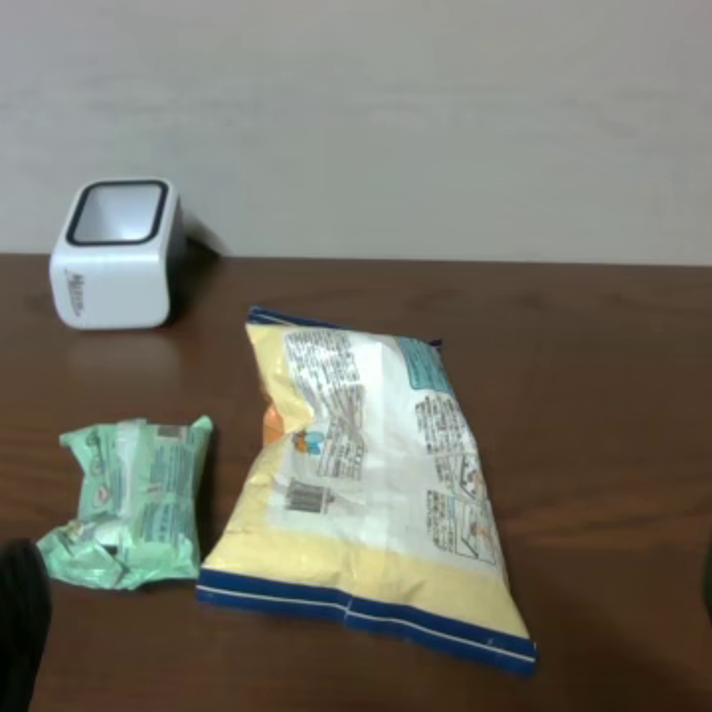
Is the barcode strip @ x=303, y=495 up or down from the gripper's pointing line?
Down

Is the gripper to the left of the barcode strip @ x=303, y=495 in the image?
No

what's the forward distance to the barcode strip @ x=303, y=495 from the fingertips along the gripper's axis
Approx. 14.6 centimeters

